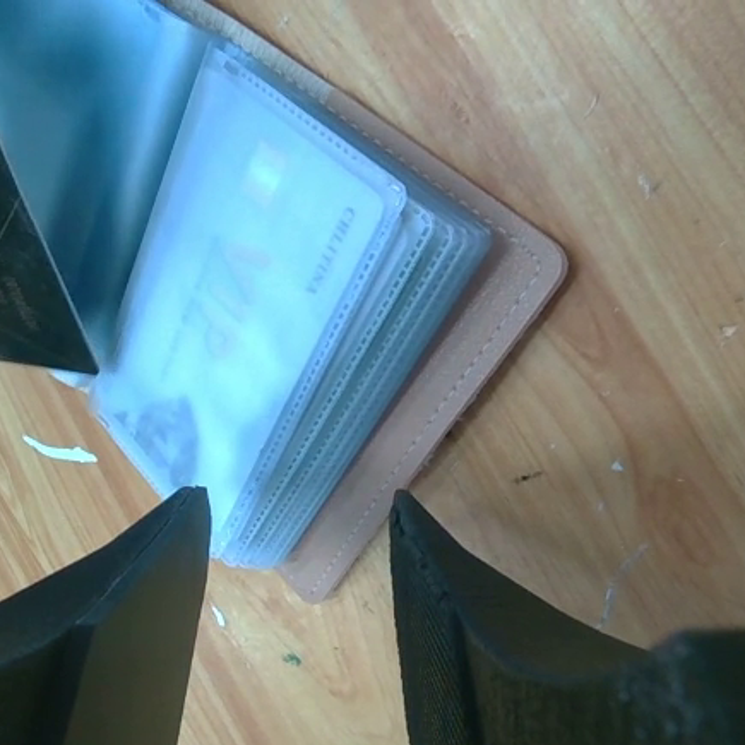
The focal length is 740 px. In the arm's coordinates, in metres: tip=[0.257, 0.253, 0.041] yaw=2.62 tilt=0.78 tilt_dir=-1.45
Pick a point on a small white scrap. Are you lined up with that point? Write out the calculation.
Small white scrap: pixel (74, 454)
Spot straight below the gripper: (317, 488)
Offset right in the picture ≈ -0.096 m
Offset up in the picture ≈ -0.015 m, ignoring height (the point only appears above the landing spot because of the viewpoint)
Picture right, in the arm's axes = (cos(yaw), sin(yaw)) = (cos(2.62), sin(2.62)) = (-0.867, 0.498)
Picture up, in the arm's axes = (-sin(yaw), cos(yaw)) = (-0.498, -0.867)
Move = offset right × picture right + offset up × picture up = -0.096 × (-0.867, 0.498) + (-0.015) × (-0.498, -0.867) = (0.091, -0.035) m
Goal = tip + move = (0.257, 0.253) + (0.091, -0.035) = (0.348, 0.218) m
Distance to move = √(0.091² + (-0.035)²) = 0.097 m
Lined up (within 0.02 m)? 0.097 ≥ 0.02, so no
